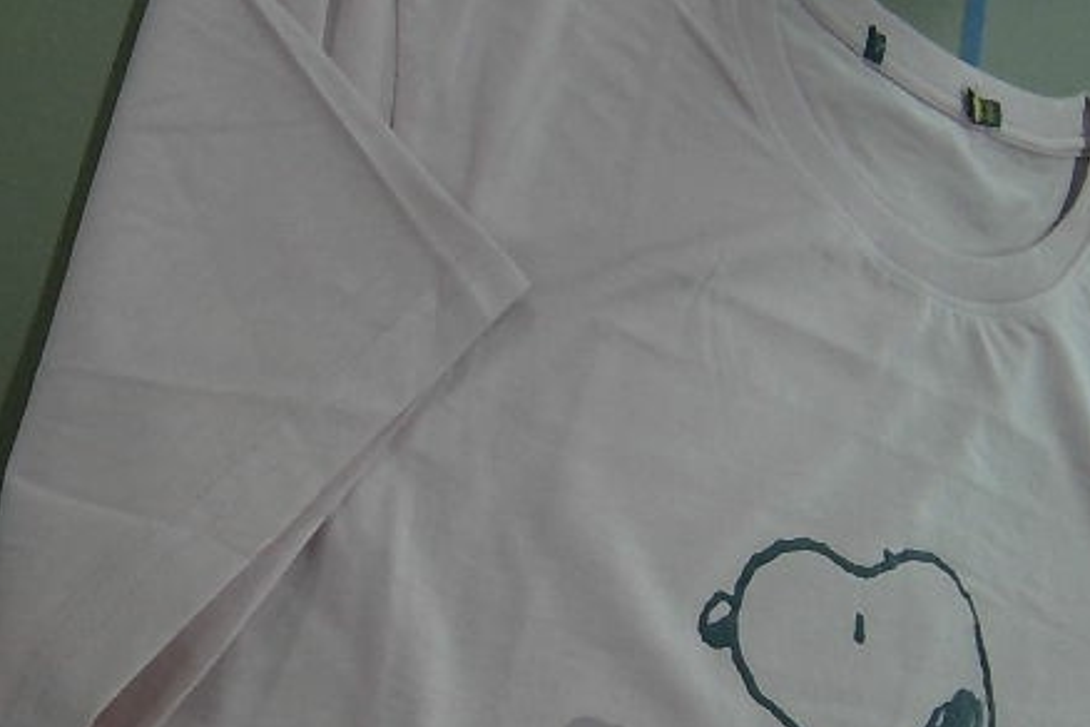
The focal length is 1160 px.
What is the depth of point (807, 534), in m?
0.351
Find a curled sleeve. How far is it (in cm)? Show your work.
Location: (277, 280)
Edge pixels: (66, 286), (421, 393)
Size in the image = sqrt((421 - 66)^2 + (393 - 286)^2) = 371 px
Actual size ≈ 9.2 cm
Distance = focal length * actual size / size in the image = 1160 * 9.2 / 371 = 28.8 cm
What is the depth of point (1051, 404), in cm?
40.9
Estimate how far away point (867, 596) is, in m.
0.359
